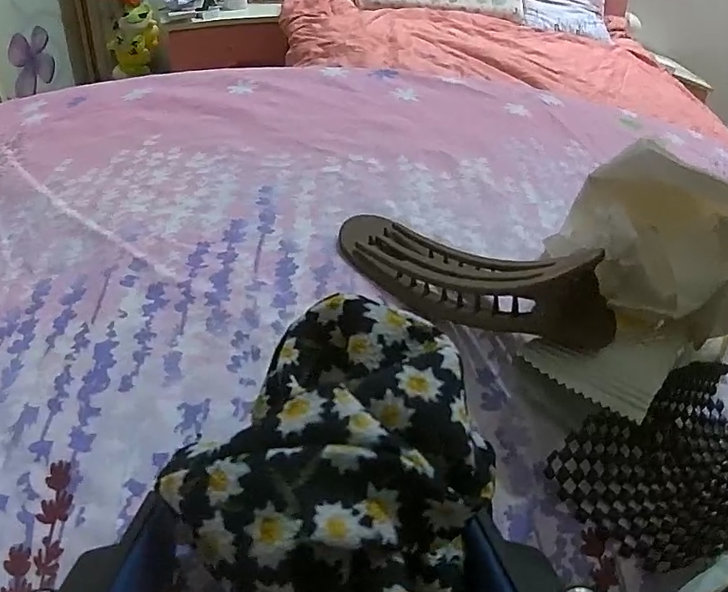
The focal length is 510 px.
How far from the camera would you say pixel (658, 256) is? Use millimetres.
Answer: I'd say 122 millimetres.
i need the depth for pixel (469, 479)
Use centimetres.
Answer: I'd estimate 10.0 centimetres.
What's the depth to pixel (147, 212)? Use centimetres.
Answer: The depth is 20.9 centimetres.
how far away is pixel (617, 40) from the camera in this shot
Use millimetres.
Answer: 1803 millimetres.
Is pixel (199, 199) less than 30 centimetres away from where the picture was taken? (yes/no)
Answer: yes
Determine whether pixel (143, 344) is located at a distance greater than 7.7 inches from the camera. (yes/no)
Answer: no
